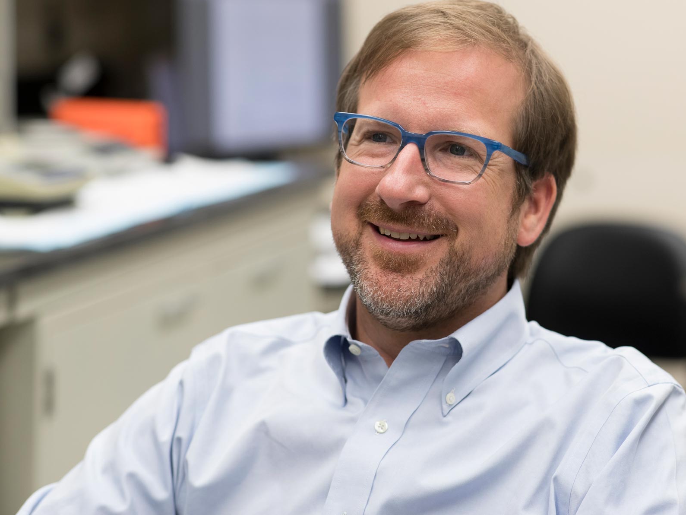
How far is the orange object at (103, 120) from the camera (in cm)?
280.9
